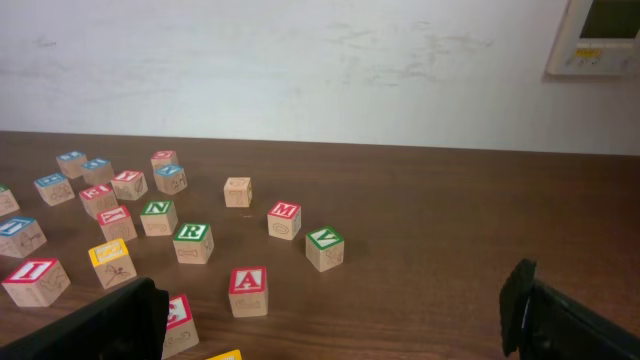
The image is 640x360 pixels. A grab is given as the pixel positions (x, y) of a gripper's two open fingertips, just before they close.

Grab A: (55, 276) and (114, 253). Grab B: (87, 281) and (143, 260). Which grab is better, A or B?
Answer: B

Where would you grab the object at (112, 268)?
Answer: [[85, 282], [143, 258]]

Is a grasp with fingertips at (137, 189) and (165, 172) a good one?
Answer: No

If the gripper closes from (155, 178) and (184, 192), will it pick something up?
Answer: Yes

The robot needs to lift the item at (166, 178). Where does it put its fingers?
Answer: [[149, 188], [193, 179]]

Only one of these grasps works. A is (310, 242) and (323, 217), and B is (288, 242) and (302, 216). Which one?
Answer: B

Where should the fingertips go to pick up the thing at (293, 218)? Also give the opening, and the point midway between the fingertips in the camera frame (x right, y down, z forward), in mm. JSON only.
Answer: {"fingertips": [[266, 221], [306, 231]], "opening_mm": 53, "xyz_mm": [-38, 56, 387]}

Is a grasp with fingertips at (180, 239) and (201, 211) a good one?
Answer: No

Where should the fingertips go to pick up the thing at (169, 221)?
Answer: [[165, 241], [179, 207]]

